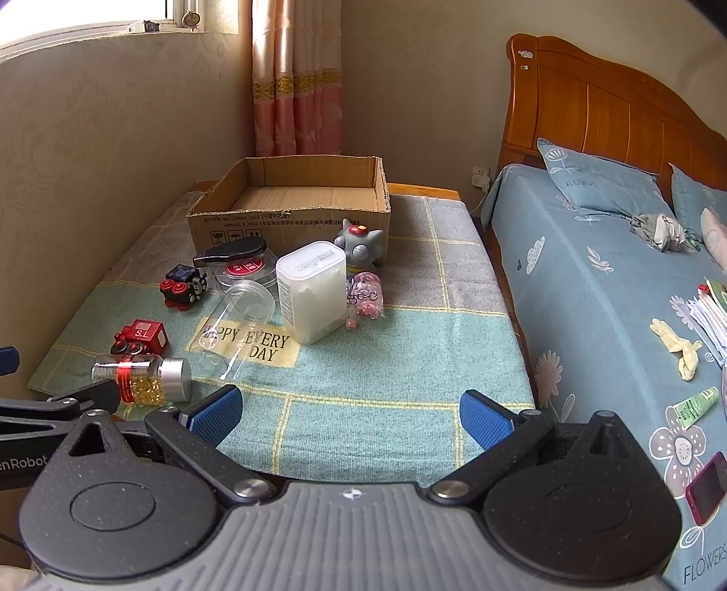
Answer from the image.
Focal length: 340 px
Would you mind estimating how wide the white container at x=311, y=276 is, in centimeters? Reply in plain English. The breadth of the white container at x=311, y=276 is about 6.5 centimeters.
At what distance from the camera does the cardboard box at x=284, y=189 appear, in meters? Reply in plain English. From where the picture was taken, the cardboard box at x=284, y=189 is about 0.590 meters away.
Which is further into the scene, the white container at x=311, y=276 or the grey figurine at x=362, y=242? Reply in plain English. Between the white container at x=311, y=276 and the grey figurine at x=362, y=242, the object deeper in the scene is the grey figurine.
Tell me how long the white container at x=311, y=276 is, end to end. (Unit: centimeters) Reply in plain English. The physical length of the white container at x=311, y=276 comes to roughly 9.3 centimeters.
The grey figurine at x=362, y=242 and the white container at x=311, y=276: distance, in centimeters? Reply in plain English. Going straight from the grey figurine at x=362, y=242 to the white container at x=311, y=276 covers 9.9 centimeters.
